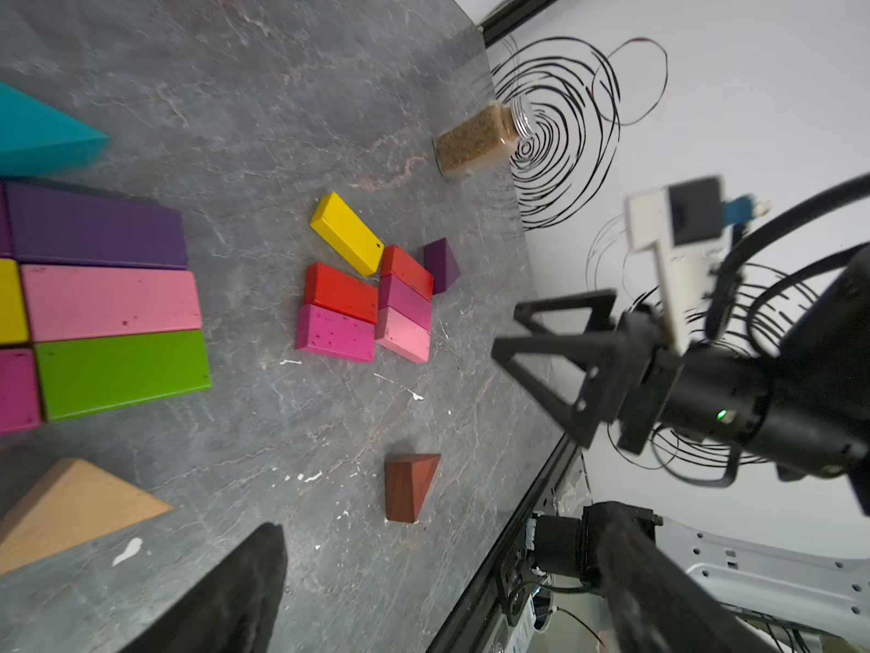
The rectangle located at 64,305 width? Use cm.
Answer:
2.9 cm wide.
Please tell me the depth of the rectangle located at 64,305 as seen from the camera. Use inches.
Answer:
Looks like 5.9 in.
